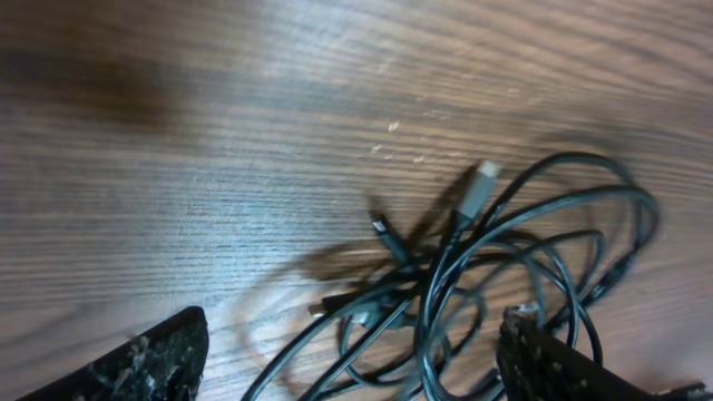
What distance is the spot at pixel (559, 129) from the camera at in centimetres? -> 16.6 cm.
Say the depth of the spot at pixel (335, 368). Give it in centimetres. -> I'd say 17.6 cm.
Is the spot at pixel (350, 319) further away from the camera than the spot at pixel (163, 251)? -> yes
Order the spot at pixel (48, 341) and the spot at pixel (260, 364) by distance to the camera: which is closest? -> The spot at pixel (48, 341) is in front.
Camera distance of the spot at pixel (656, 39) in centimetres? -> 15.7 cm, roughly.
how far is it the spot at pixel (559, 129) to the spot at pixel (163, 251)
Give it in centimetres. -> Approximately 17.7 cm.
